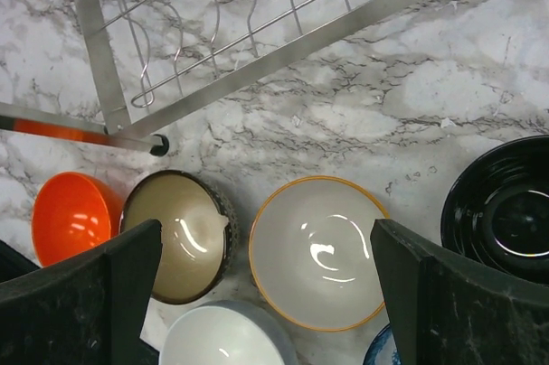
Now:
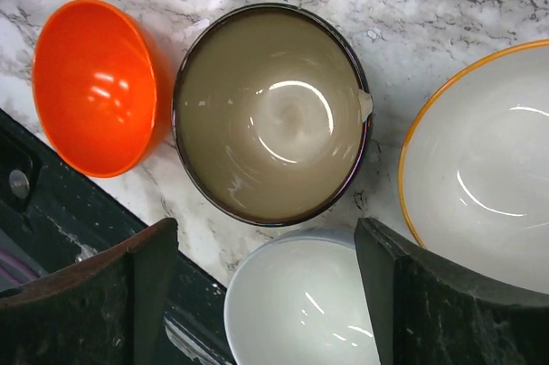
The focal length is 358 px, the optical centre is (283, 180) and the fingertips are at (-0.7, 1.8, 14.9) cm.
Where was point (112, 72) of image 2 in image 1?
[86, 213]
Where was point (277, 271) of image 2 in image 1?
[197, 332]
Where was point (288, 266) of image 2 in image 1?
[206, 329]
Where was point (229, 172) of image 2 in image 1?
[164, 271]
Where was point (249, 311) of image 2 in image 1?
[177, 361]
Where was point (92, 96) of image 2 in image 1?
[72, 230]
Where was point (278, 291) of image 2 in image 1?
[200, 347]
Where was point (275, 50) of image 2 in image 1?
[180, 191]
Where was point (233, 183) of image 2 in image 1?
[163, 278]
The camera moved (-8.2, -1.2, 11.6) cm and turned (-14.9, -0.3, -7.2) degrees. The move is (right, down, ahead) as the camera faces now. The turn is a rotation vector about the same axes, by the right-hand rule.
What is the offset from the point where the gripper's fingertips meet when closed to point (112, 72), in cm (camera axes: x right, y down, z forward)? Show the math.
Same point in image 1: (86, 213)
Lens distortion: small, but the point shifts too little to triangulate reliably
Estimated depth: about 26.1 cm
Right of the camera: about -12.6 cm
Down from the camera: about -8.0 cm
Offset = (right, down, depth) - fingertips = (-12.6, -8.0, 26.1) - (-0.7, 1.8, 14.9) = (-11.9, -9.8, 11.2) cm
If I closed now, would that point be between the fingertips? no
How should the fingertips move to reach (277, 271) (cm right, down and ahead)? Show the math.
Same point in image 1: (197, 332)
Lens distortion: small
Without the rotation = (197, 332) rotated by (14.9, 0.3, 7.2) degrees = (193, 220)
Parallax in x = 193 - 277 = -84 px
Pixels from centre = 193 - 283 = -90 px
Depth = (focal length * move right - pixels from centre * move ahead) / parallax = (358 * (-8.2) - (-90) * 11.6) / (-84) = (-2935.6 - (-1044)) / (-84) = -1891.6 / (-84) = 22.5 cm
Right of the camera = (x - centre x) * depth / focal length = (277 - 283) * 22.5 / 358 = -0.4 cm
Down from the camera = (y - centre y) * depth / focal length = (271 - 180) * 22.5 / 358 = 5.7 cm
Offset = (right, down, depth) - fingertips = (-0.4, 5.7, 22.5) - (-0.7, 1.8, 14.9) = (0.3, 3.9, 7.6) cm
If I closed now, would that point be between the fingertips? no
